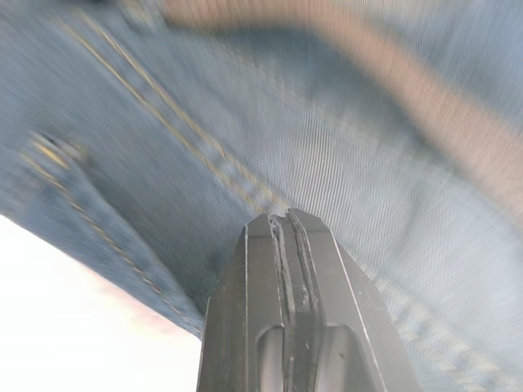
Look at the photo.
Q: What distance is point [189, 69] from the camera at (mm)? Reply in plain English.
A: Around 113mm.
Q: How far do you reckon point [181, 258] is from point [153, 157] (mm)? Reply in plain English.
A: ~33mm
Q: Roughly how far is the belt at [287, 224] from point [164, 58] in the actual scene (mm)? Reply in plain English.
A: Estimated: 75mm.
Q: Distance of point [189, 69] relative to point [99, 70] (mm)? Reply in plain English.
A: Estimated: 30mm.
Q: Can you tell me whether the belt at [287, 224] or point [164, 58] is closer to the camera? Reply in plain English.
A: The nearer one is the belt at [287, 224].
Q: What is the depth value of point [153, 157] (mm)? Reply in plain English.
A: Close to 102mm.
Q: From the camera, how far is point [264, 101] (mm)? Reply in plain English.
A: About 113mm.
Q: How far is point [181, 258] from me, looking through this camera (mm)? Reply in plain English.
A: 96mm or so.
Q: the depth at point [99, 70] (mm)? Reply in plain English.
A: 107mm from the camera.
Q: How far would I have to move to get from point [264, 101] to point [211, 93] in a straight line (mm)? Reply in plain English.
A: approx 18mm
